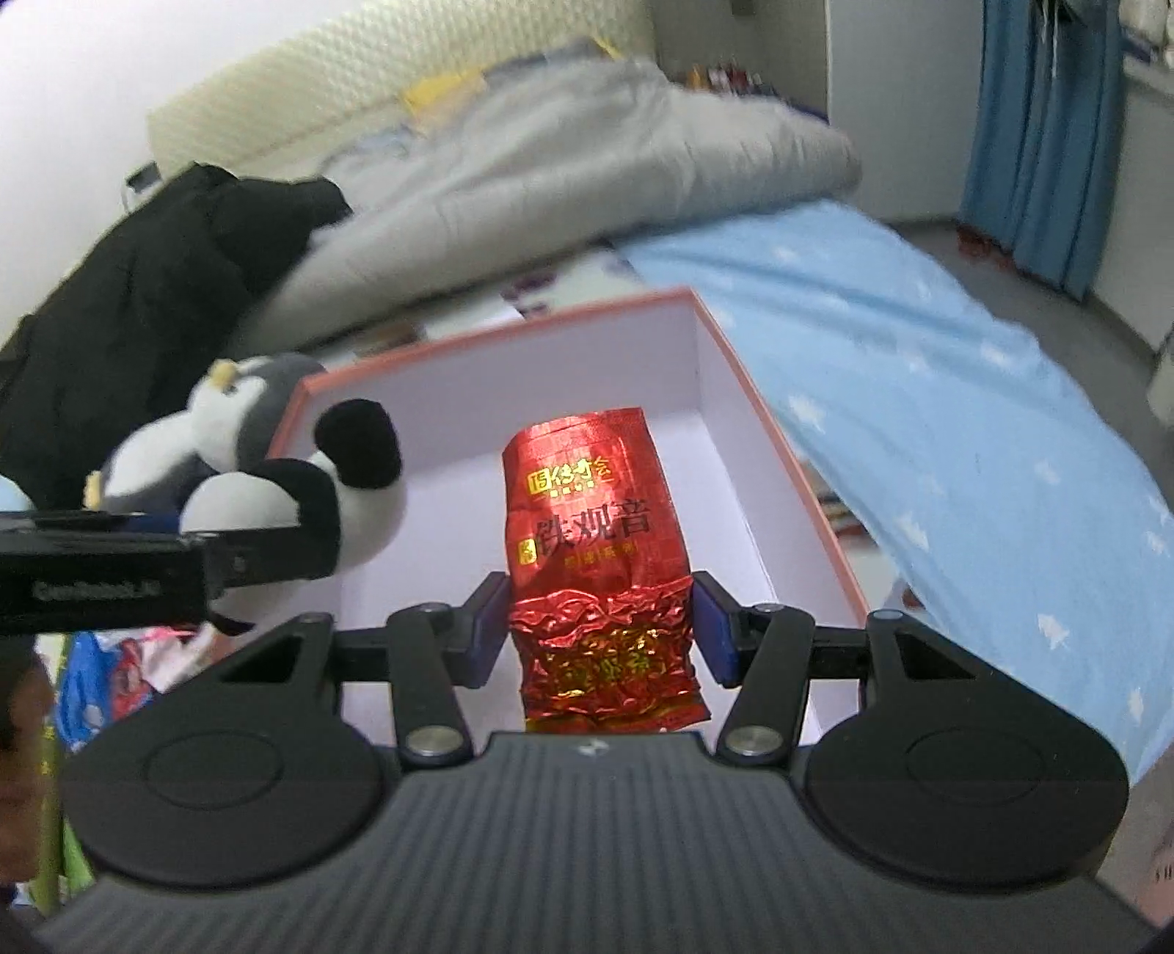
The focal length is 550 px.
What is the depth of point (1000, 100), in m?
1.23
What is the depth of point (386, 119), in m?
1.45
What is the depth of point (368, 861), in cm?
3.6
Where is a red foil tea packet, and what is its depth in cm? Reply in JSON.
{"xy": [599, 544], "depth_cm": 14.2}
